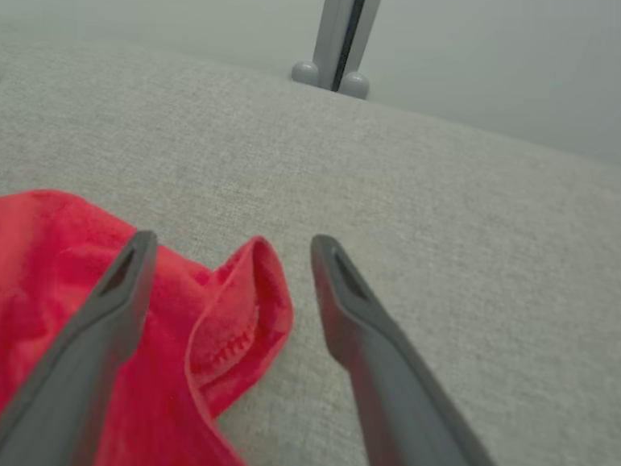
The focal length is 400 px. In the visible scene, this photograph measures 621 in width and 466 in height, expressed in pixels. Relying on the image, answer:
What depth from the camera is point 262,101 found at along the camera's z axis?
25.3 centimetres

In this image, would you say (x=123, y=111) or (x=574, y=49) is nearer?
(x=123, y=111)

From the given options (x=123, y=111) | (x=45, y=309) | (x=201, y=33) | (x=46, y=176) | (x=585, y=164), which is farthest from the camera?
(x=201, y=33)

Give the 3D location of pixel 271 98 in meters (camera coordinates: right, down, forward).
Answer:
(-0.026, -0.089, 0.258)

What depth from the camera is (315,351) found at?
0.469 ft

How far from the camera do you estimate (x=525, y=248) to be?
20.3 cm

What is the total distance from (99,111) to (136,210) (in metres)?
0.087

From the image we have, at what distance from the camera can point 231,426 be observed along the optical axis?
4.77 inches

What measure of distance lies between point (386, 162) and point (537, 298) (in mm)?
97

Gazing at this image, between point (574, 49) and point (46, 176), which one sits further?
point (574, 49)

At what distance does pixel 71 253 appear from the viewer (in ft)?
0.442

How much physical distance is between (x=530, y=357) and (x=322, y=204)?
0.102 meters

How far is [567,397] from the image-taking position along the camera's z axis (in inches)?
6.10

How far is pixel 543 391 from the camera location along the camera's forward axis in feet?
0.507

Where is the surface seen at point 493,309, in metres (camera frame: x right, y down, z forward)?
(0.073, 0.031, 0.174)

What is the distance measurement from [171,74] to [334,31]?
31.8cm

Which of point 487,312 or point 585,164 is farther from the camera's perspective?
point 585,164

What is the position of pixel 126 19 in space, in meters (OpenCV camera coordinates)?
(-0.277, -0.326, 0.547)

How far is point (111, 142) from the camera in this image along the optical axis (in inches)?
7.54

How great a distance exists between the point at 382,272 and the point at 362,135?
4.17 inches

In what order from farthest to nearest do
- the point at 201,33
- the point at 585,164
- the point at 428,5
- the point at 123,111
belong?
the point at 201,33 → the point at 428,5 → the point at 585,164 → the point at 123,111

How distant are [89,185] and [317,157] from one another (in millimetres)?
119

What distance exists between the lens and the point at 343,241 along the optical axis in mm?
179
